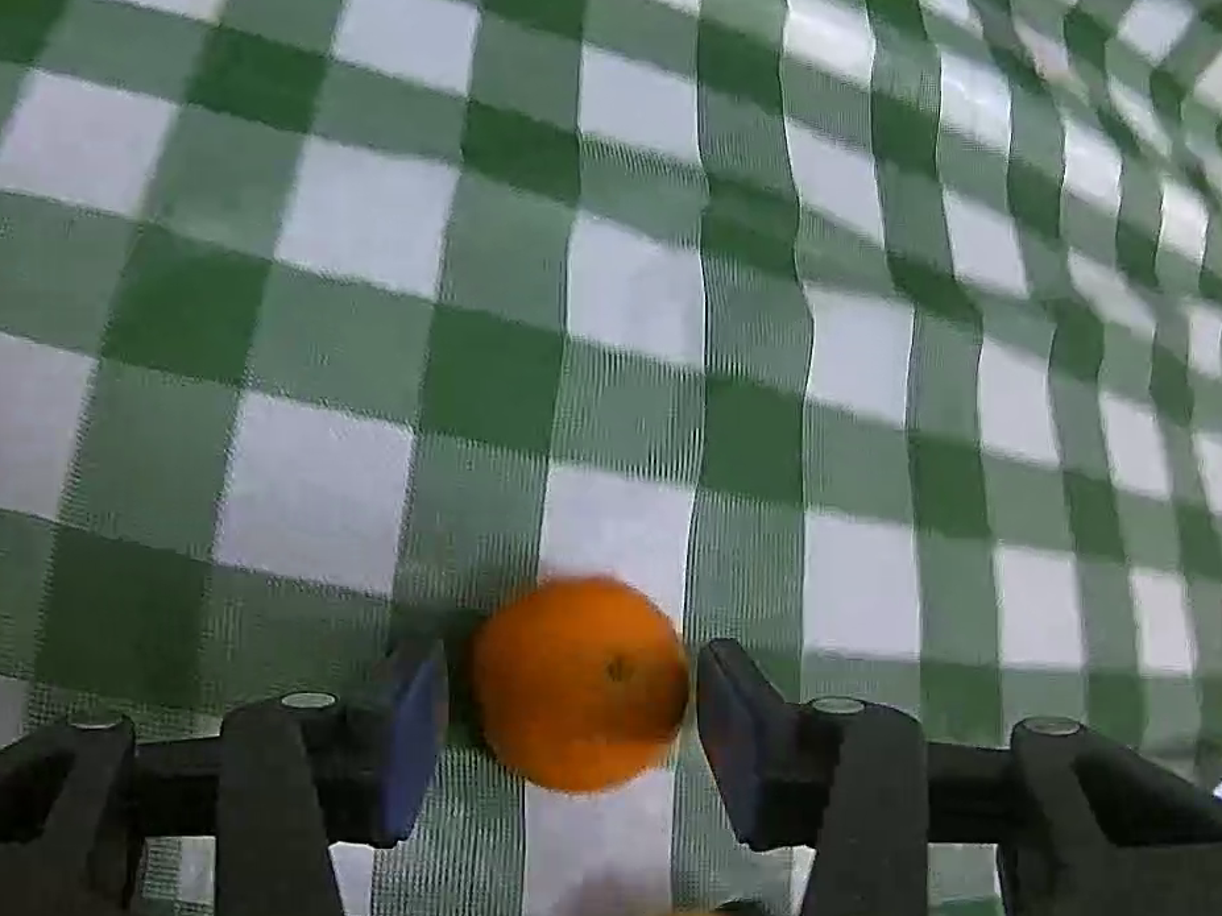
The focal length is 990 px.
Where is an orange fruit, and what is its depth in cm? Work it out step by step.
Position in the image: (578, 670)
Edge pixels: (556, 580), (605, 787)
Span in pixels = √((605 − 556)² + (787 − 580)²) = 213 px
Real span ≈ 3.6 cm
Distance = focal length × real span ÷ span in pixels = 990 × 3.6 ÷ 213 = 16.7 cm
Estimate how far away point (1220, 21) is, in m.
0.35
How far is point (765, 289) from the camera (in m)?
0.23
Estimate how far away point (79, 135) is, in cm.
17.2
